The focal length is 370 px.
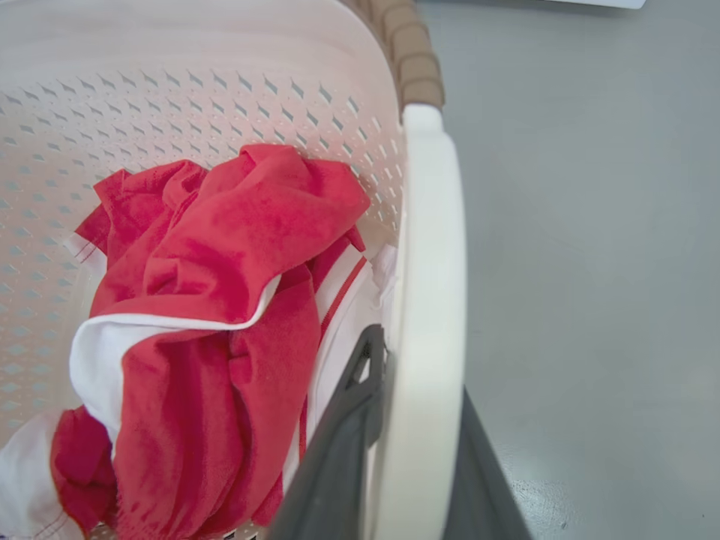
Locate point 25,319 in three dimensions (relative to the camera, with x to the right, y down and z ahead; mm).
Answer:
(-202, 30, 233)

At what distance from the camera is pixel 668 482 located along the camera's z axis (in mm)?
297

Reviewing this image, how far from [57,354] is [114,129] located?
15.1cm

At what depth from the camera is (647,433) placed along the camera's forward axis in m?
0.308

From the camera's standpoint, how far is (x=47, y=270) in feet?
0.785

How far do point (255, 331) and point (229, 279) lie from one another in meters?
0.021

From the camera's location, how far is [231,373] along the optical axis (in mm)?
140

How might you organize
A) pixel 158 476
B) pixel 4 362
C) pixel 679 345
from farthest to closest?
pixel 679 345 > pixel 4 362 > pixel 158 476

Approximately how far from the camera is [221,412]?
13.8 centimetres

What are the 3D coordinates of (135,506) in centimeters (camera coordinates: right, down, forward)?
(-7.6, 8.1, 12.8)

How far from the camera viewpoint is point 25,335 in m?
0.232

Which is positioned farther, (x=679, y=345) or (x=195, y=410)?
(x=679, y=345)

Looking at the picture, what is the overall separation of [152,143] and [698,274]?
0.456 meters

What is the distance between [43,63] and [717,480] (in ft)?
1.787

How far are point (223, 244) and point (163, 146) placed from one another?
0.099 meters

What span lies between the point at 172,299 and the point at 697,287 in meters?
0.432

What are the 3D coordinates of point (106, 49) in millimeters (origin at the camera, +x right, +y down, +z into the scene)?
(-100, -87, 149)

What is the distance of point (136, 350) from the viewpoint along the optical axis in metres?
0.126

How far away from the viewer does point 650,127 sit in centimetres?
35.4

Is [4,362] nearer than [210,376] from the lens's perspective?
No

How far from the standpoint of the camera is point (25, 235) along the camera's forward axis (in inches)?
8.96

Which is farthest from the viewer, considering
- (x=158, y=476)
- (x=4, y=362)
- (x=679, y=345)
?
(x=679, y=345)

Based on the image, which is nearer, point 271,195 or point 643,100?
point 271,195
